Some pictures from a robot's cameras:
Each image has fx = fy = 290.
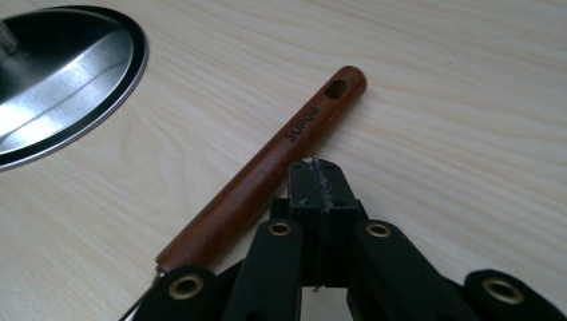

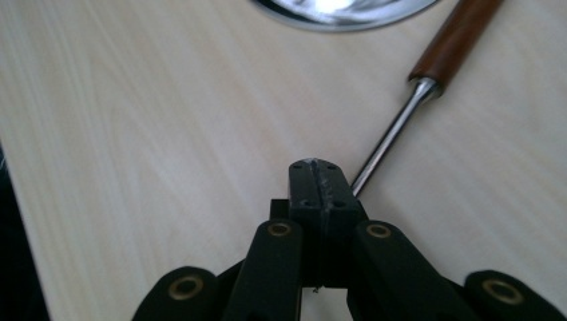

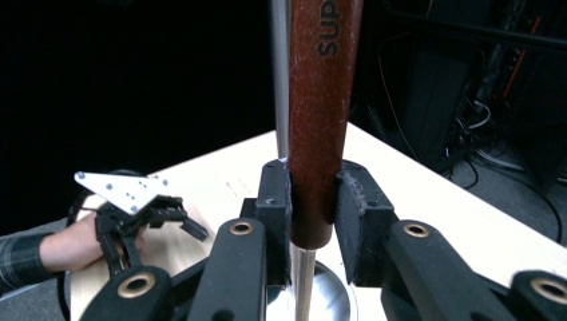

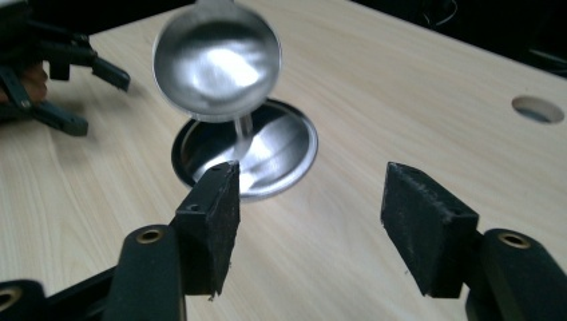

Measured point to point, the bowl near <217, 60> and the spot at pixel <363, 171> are 161 mm apart.
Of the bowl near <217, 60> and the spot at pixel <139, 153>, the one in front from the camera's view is the bowl near <217, 60>.
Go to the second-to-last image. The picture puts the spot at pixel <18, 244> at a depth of 352 mm.
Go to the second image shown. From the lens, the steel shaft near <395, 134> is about 135 mm away.
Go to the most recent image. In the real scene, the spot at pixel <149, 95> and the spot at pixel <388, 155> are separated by 293 mm, point to point.
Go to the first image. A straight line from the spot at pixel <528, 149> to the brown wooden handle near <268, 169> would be 122 mm long.
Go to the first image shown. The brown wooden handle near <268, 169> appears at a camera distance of 119 mm.
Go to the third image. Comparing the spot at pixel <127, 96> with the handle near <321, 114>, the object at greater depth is the spot at pixel <127, 96>.
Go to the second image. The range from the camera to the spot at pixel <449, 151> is 131 mm.
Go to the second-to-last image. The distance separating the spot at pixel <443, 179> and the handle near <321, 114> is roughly 523 mm.
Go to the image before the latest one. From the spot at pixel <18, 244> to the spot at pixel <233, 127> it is 881 mm.
